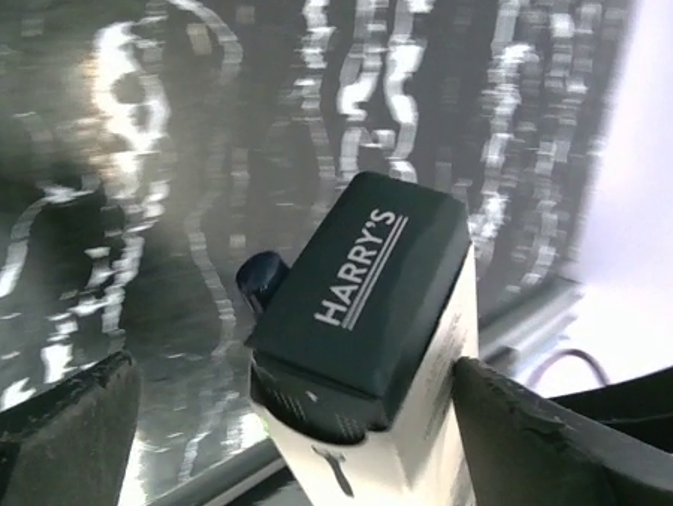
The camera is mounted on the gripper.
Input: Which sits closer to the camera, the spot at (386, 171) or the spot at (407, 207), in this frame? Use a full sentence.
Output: In the comparison between the spot at (386, 171) and the spot at (407, 207), the closer to the camera is the spot at (407, 207).
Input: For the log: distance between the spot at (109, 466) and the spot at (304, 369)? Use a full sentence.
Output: The segment joining the spot at (109, 466) and the spot at (304, 369) has a length of 0.051 m.
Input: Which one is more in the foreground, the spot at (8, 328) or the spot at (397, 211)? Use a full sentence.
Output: For the spot at (8, 328) versus the spot at (397, 211), closer to the camera is the spot at (397, 211).
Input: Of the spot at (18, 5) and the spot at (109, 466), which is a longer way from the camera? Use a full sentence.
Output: Of the spot at (18, 5) and the spot at (109, 466), the more distant from the viewpoint is the spot at (18, 5).
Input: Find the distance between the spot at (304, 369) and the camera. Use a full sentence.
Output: The camera sees the spot at (304, 369) at a depth of 0.106 m.
